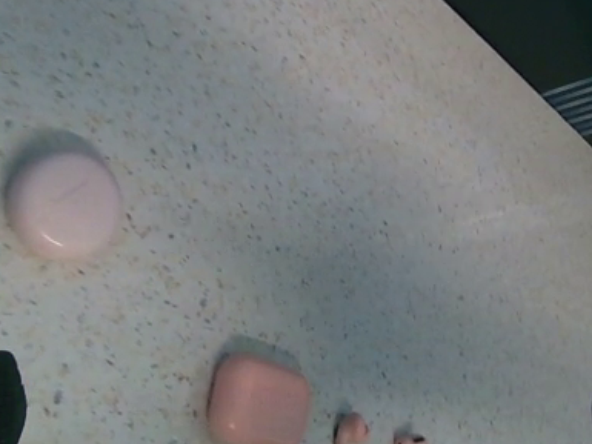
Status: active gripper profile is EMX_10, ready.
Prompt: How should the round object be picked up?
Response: Grip it gently by its sides, since its surface looks smooth and could slip.

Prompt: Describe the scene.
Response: A pale, speckled surface fills most of the view, with two smooth, rounded objects resting on it. Small pinkish shapes show at the bottom edge, and there are dark areas at the top right and lower left.

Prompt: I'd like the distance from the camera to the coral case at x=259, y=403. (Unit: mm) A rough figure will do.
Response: Approximately 301 mm

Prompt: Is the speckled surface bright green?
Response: No, it's pale grey-beige.

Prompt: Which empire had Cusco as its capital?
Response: Cusco was the capital of the Inca Empire.

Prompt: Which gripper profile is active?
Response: EMX_10

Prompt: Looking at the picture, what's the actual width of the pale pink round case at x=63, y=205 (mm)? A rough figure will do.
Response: Approximately 47 mm

